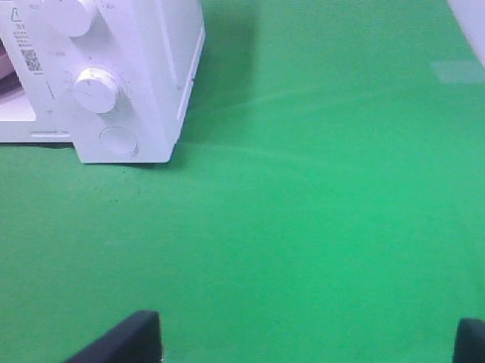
Say the round button seen at x=70, y=17 is blown leftward. Does it drift toward the middle or the edge of the image?
(a) the middle
(b) the edge
Answer: b
Which side of the round button seen at x=70, y=17 do I put my fingers on to slide it closer to the gripper, left or right, in the camera view?
(a) left
(b) right
Answer: a
